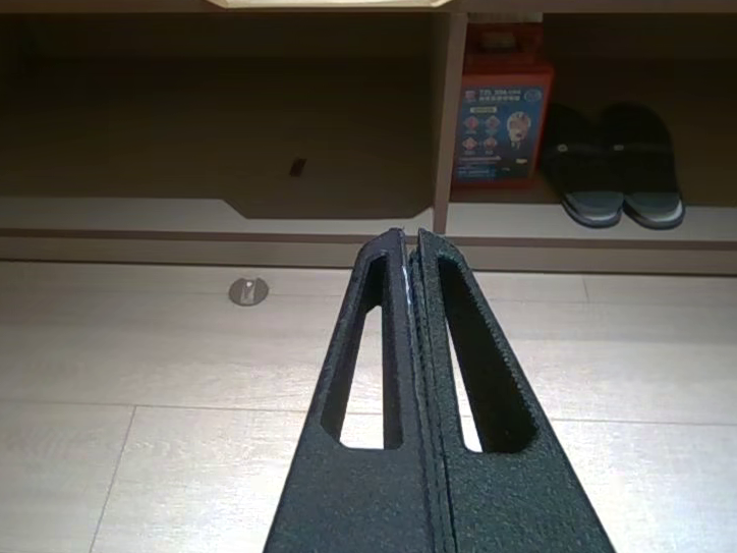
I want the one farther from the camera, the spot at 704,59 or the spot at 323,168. Of the two, the spot at 704,59 and the spot at 323,168, the farther is the spot at 704,59.
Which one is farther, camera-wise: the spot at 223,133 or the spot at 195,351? Depth comparison of the spot at 223,133 and the spot at 195,351: the farther is the spot at 223,133.
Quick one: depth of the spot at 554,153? Measured from the camera, the spot at 554,153 is 41.4 inches away.
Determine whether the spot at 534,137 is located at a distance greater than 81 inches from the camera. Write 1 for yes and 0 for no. 0
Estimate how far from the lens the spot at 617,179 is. The distance between the camera and the spot at 617,179 comes out to 39.8 inches.
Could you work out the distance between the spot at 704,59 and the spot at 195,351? The spot at 704,59 and the spot at 195,351 sit about 42.9 inches from each other.
